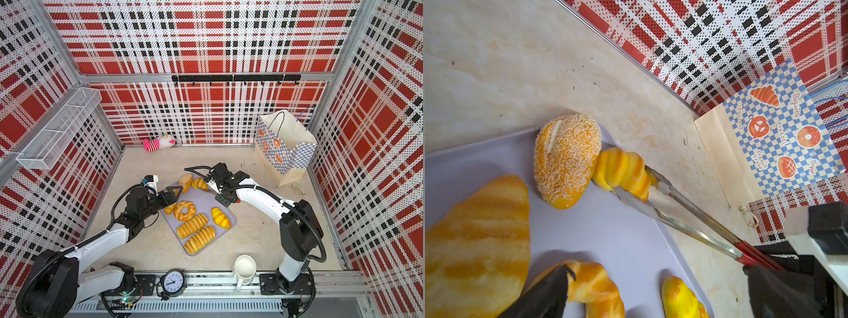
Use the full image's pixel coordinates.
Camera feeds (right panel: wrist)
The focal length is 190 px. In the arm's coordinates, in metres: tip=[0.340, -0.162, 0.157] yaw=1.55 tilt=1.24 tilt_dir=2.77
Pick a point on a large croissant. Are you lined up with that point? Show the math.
Large croissant: pixel (462, 250)
Going straight down, the gripper lands at: (543, 297)
Offset right in the image ≈ -0.070 m
Offset up in the image ≈ 0.018 m
Image right, in the arm's axes = (cos(yaw), sin(yaw)) = (cos(1.55), sin(1.55)) = (0.021, 1.000)
Image up, in the arm's axes = (-sin(yaw), cos(yaw)) = (-1.000, 0.021)
Move = offset right * image right + offset up * image up = -0.070 * (0.021, 1.000) + 0.018 * (-1.000, 0.021) = (-0.019, -0.070) m
Target = tip + move = (0.340, -0.162) + (-0.019, -0.070) = (0.321, -0.232) m
Length of the move = sqrt((-0.019)^2 + (-0.070)^2) = 0.073 m
Lined up (within 0.02 m)? 0.073 >= 0.02, so no
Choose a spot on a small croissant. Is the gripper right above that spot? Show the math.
Small croissant: pixel (622, 173)
Going straight down, the gripper lands at: (543, 297)
Offset right in the image ≈ 0.036 m
Offset up in the image ≈ 0.120 m
Image right, in the arm's axes = (cos(yaw), sin(yaw)) = (cos(1.55), sin(1.55)) = (0.021, 1.000)
Image up, in the arm's axes = (-sin(yaw), cos(yaw)) = (-1.000, 0.021)
Move = offset right * image right + offset up * image up = 0.036 * (0.021, 1.000) + 0.120 * (-1.000, 0.021) = (-0.119, 0.039) m
Target = tip + move = (0.340, -0.162) + (-0.119, 0.039) = (0.221, -0.123) m
Length of the move = sqrt((-0.119)^2 + 0.039^2) = 0.125 m
Lined up (within 0.02 m)? 0.125 >= 0.02, so no
